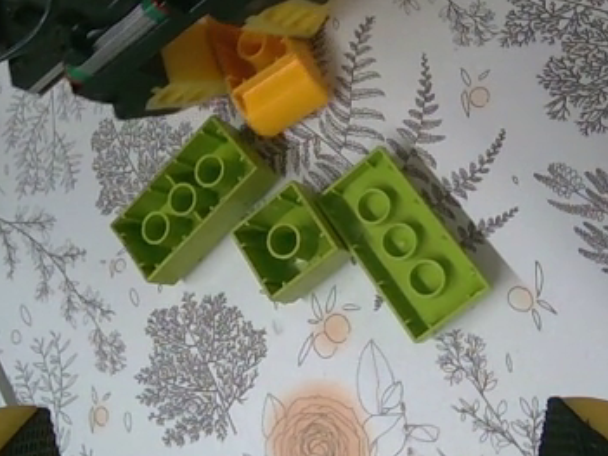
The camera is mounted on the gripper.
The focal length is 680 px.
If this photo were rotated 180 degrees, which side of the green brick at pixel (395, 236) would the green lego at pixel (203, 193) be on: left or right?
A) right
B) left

A

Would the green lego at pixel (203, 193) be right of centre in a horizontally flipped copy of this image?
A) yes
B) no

A

